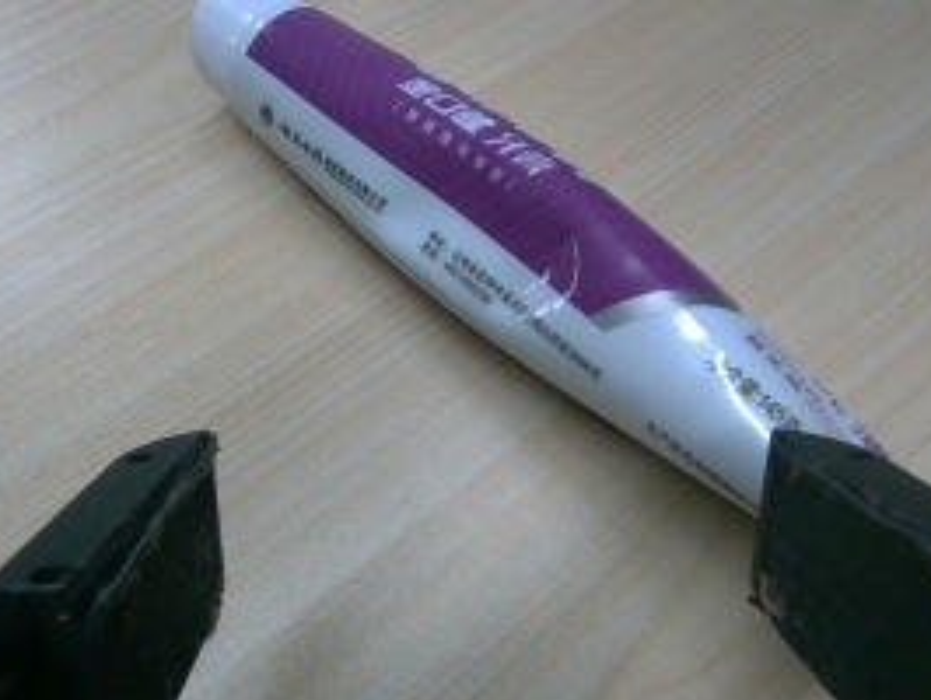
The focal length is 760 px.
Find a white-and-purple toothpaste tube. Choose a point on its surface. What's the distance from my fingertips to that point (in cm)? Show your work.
Where the fingertips would meet: pixel (495, 470), depth ≈ 11.4 cm
White-and-purple toothpaste tube: pixel (516, 239), depth ≈ 13.9 cm
Ahead = object depth − fingertip depth = 13.9 − 11.4 = 2.5 cm
Right of the fingertips ≈ 0.6 cm
Down from the fingertips ≈ -4.0 cm
Distance = √(ahead² + right² + down²) = √(2.5² + 0.6² + (-4.0)²) = 4.8 cm
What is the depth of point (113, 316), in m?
0.159
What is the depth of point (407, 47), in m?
0.201
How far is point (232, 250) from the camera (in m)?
0.167
